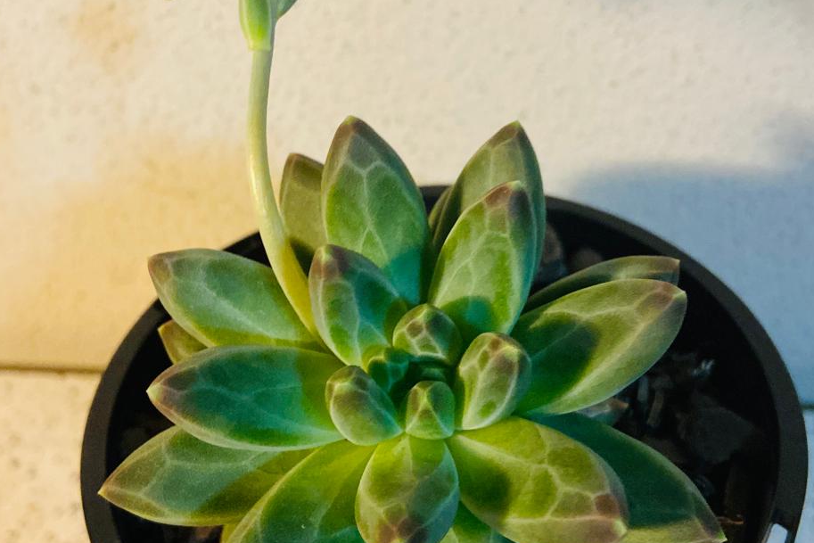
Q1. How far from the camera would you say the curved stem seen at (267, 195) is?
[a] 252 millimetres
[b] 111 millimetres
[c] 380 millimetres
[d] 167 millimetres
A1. a

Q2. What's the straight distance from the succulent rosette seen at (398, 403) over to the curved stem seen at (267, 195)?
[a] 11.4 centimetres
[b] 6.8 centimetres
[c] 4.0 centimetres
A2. c

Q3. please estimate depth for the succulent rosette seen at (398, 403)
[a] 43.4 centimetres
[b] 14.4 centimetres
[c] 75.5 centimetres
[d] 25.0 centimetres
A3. d

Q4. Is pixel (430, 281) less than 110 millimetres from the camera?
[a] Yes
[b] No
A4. b

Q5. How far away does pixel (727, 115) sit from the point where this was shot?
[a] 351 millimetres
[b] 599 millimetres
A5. a

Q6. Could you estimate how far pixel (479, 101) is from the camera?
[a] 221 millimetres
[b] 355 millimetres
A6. b

